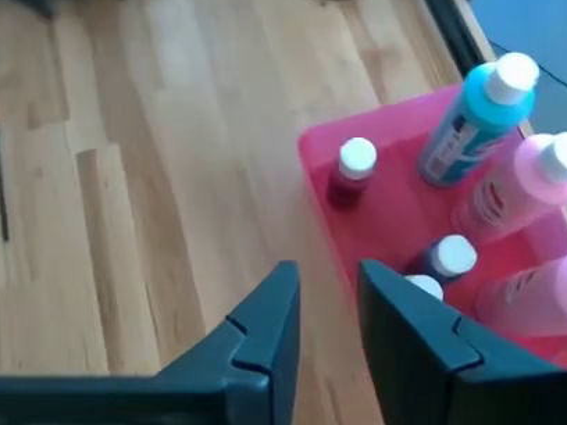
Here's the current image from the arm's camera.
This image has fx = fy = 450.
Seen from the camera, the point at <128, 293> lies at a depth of 0.408 m.
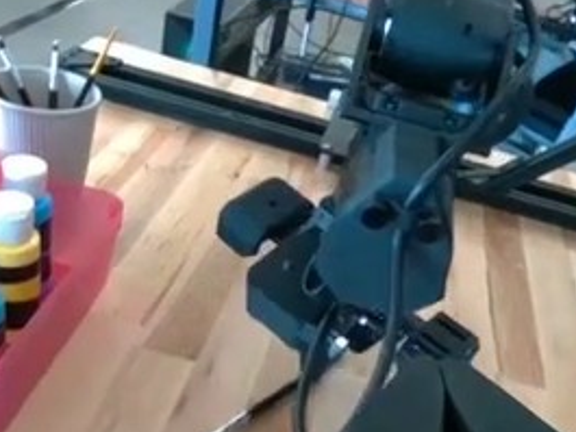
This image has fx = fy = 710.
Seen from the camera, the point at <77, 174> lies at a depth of 0.590 m.
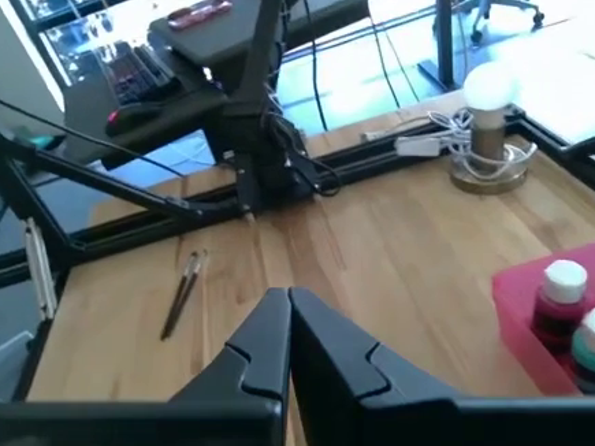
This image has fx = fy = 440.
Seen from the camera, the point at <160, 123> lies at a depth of 0.884 m.
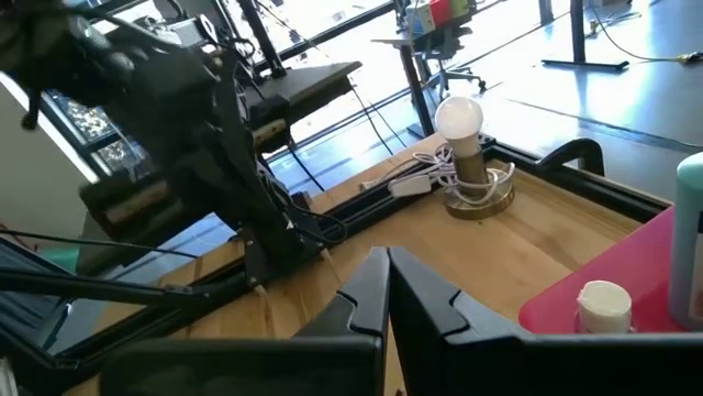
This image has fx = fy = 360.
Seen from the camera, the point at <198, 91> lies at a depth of 0.274 m.
